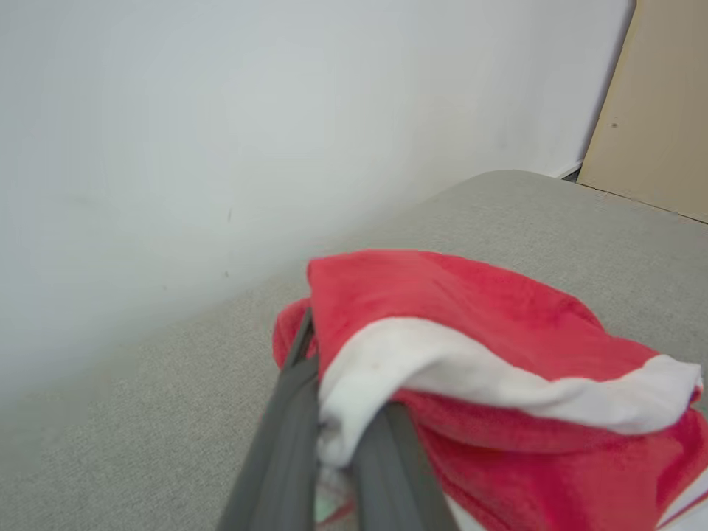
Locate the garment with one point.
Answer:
(479, 324)

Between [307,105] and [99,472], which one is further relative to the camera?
[307,105]

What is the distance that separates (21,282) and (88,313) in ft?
0.273

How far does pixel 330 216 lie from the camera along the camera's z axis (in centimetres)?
61.8

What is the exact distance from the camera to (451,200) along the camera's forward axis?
1.727 ft

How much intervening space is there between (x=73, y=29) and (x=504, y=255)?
47.7 centimetres

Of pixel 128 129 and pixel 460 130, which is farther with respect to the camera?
pixel 460 130

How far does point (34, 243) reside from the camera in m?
0.358

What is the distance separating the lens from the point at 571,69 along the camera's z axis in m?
0.896

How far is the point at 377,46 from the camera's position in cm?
52.4

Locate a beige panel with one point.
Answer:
(707,110)

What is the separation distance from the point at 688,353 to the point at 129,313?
57.9 cm

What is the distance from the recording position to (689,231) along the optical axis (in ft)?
1.459

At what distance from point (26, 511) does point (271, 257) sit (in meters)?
0.418

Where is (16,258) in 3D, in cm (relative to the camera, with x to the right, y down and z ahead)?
(-36.2, -0.7, 35.3)

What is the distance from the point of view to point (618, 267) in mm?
375

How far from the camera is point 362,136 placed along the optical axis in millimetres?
585

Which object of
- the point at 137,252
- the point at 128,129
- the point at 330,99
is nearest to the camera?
the point at 128,129

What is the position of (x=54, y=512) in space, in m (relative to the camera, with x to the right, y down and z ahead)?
(-0.175, 0.146, 0.195)
